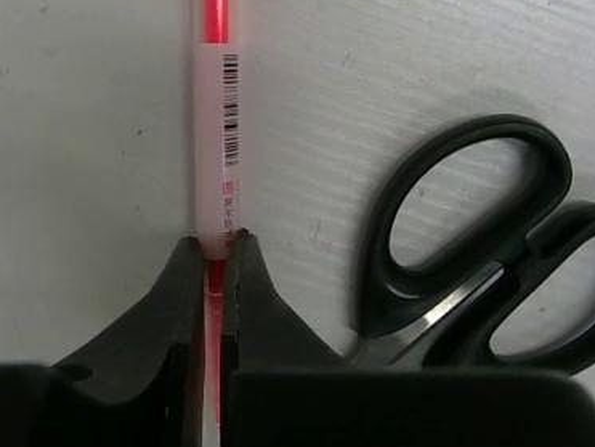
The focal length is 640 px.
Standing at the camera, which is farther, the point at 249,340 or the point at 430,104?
the point at 430,104

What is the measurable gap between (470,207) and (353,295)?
3.4 centimetres

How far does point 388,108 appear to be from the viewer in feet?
0.467

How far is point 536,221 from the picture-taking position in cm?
14.4

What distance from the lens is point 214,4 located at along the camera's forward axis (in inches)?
5.16

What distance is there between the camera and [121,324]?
92mm

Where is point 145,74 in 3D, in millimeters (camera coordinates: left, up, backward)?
(34, 34, -138)

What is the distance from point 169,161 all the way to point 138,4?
36 mm

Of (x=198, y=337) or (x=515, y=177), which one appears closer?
(x=198, y=337)

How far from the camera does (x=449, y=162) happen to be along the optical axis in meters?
0.145

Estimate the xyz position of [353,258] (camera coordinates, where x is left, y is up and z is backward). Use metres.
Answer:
(-0.013, -0.008, -0.152)

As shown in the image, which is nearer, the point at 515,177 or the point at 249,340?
the point at 249,340

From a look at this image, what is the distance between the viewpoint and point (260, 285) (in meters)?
0.109

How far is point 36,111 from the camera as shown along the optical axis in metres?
0.140

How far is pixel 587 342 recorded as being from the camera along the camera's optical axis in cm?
15.5

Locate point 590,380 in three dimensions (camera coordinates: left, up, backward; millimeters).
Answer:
(-71, -38, -163)

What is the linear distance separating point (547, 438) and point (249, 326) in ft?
0.203

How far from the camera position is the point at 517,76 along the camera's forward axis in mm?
141

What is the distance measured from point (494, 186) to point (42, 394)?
0.128 m

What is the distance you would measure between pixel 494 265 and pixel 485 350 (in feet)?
0.068

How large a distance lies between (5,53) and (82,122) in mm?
23
